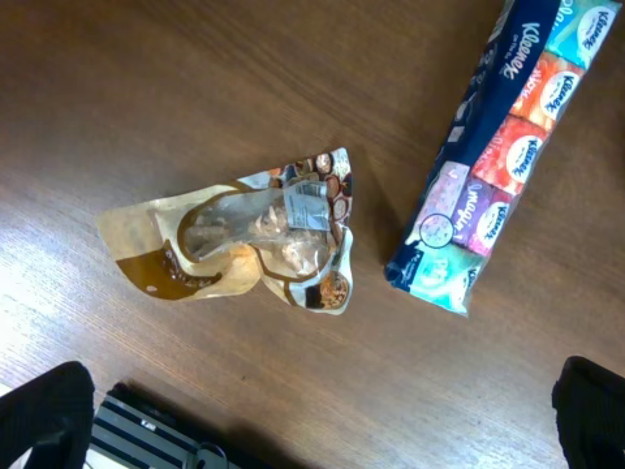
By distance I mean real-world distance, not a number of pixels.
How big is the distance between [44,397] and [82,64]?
40.0 cm

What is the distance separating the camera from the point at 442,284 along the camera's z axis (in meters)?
0.33

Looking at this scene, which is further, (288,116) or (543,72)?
(288,116)

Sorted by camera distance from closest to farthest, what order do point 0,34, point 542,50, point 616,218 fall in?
1. point 542,50
2. point 616,218
3. point 0,34

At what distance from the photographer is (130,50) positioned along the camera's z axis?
38.9 cm

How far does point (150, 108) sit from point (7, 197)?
164 mm

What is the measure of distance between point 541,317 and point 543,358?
0.04 meters

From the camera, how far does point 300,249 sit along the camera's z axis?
0.35m

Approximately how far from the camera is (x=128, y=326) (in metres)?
0.43

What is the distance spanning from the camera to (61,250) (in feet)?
1.38

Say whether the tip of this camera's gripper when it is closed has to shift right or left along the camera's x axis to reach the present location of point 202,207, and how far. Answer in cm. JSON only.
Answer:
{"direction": "left", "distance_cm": 10.4}

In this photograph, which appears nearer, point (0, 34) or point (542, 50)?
point (542, 50)

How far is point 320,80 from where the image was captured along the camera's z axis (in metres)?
0.38

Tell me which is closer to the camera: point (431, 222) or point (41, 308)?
point (431, 222)

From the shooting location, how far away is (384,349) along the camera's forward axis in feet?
1.33

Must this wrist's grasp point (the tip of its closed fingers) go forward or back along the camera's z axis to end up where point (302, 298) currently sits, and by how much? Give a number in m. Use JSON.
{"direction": "forward", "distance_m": 0.251}

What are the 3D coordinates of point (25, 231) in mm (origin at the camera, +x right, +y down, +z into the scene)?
(-274, -3, 423)

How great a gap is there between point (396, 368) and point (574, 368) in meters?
0.34

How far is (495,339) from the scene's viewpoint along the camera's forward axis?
394 mm

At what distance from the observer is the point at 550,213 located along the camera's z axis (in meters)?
0.37

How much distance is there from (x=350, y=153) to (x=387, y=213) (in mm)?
64

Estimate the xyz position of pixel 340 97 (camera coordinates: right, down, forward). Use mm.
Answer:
(26, -123, 377)

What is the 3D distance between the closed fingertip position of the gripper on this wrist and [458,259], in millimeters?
254

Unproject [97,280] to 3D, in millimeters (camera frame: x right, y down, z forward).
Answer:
(-207, 45, 423)

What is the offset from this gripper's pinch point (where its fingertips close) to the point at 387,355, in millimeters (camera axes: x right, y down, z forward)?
(67, 83, 312)

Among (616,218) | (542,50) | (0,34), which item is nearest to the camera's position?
(542,50)

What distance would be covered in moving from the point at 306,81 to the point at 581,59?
221mm
